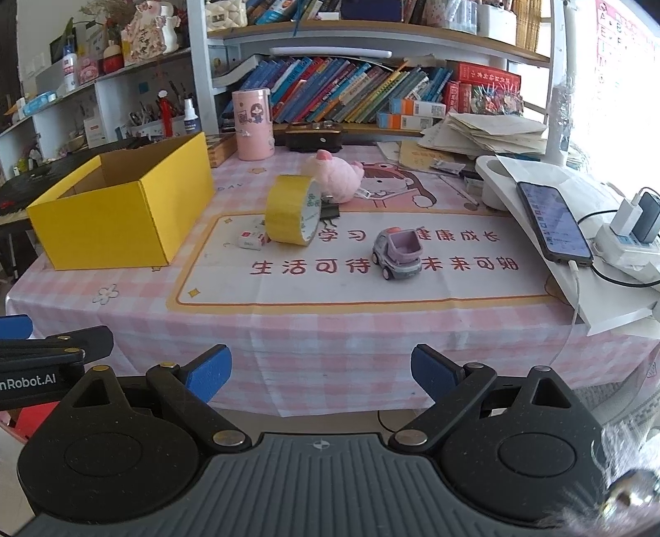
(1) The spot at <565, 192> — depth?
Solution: Its depth is about 38.0 cm.
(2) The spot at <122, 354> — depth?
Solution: Its depth is about 32.7 cm.
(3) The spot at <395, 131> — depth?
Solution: Its depth is about 72.2 cm.
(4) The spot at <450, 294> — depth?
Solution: Its depth is about 31.0 cm.
